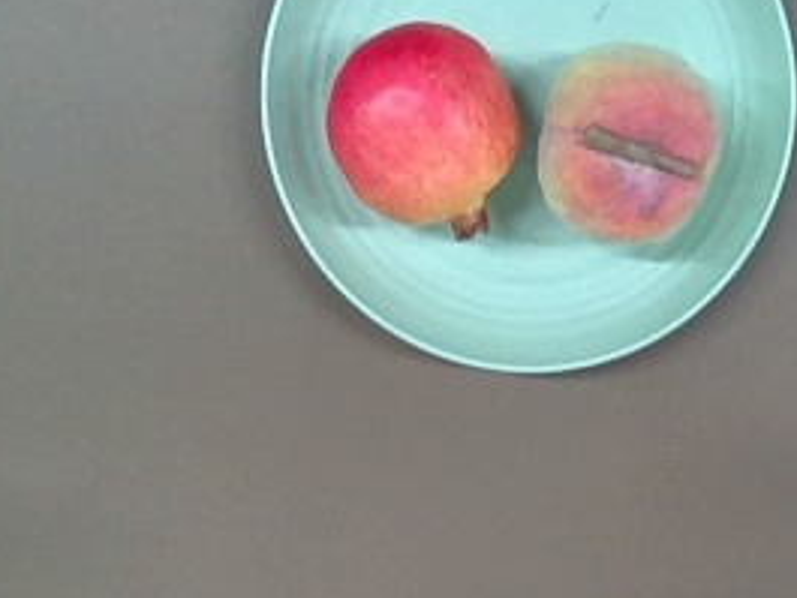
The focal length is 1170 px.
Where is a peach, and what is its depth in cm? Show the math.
Position in the image: (630, 145)
Edge pixels: (606, 239), (653, 50)
Size in pixels = √((653 - 606)² + (239 - 50)²) = 195 px
Physical size ≈ 7.6 cm
Distance from the camera = focal length · physical size / size in pixels = 1170 · 7.6 / 195 = 45.6 cm
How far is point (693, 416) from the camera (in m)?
0.547
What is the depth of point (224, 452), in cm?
54.8
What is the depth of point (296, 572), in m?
0.564
